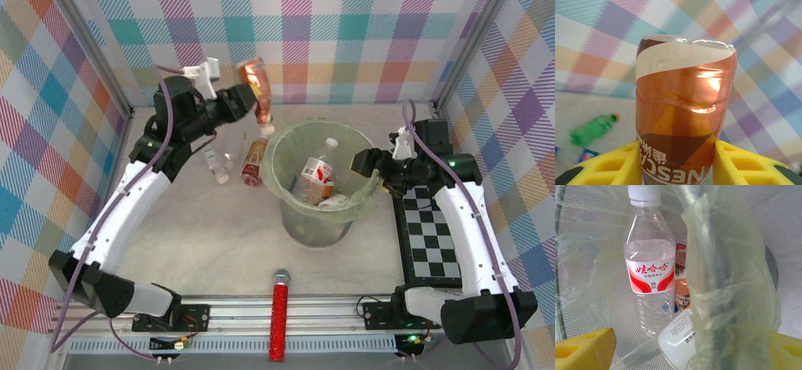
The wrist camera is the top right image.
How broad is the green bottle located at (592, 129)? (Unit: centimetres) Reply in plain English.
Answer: Roughly 5.8 cm.
